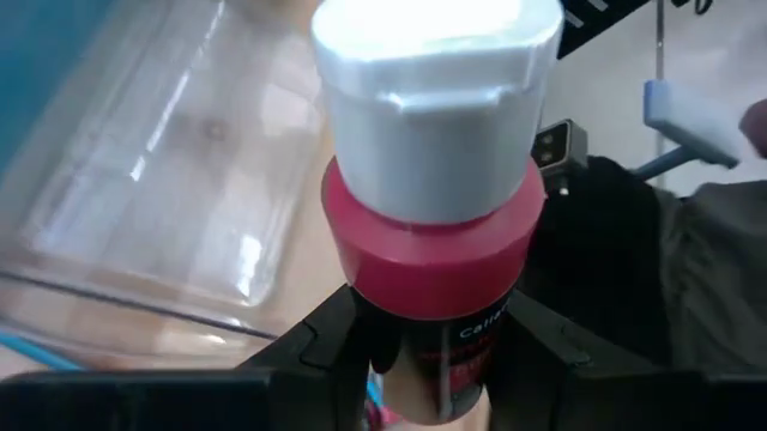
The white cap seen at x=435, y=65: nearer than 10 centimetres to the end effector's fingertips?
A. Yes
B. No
A
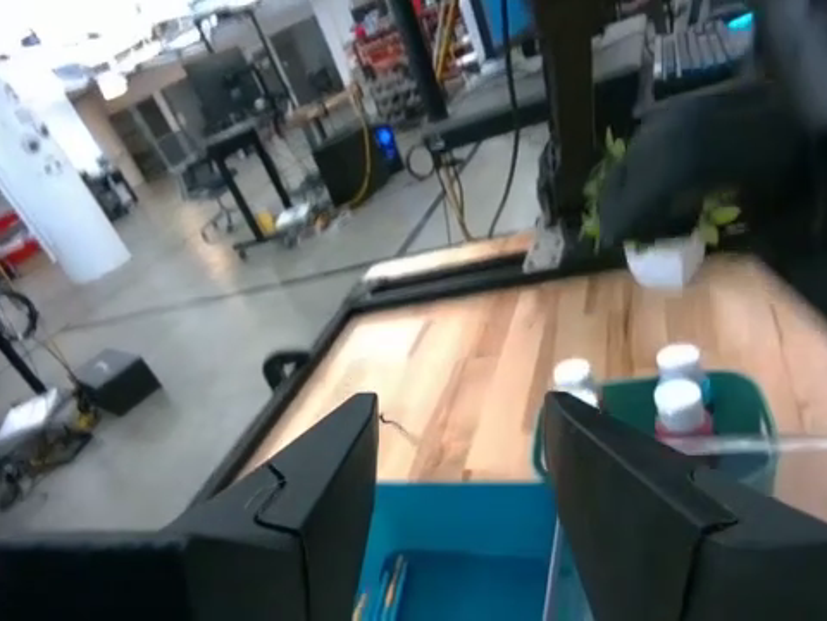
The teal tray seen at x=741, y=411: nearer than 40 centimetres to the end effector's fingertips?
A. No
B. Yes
B
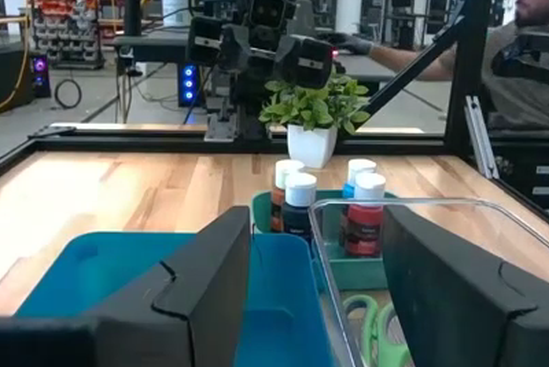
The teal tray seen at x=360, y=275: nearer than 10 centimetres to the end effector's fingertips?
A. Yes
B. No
B
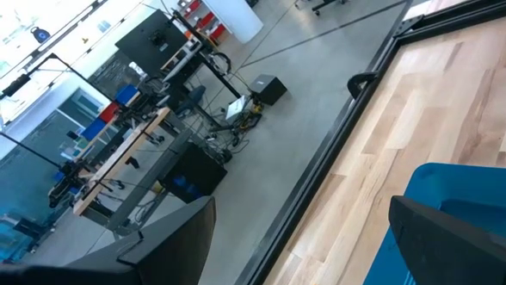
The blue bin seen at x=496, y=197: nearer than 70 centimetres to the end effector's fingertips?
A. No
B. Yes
B
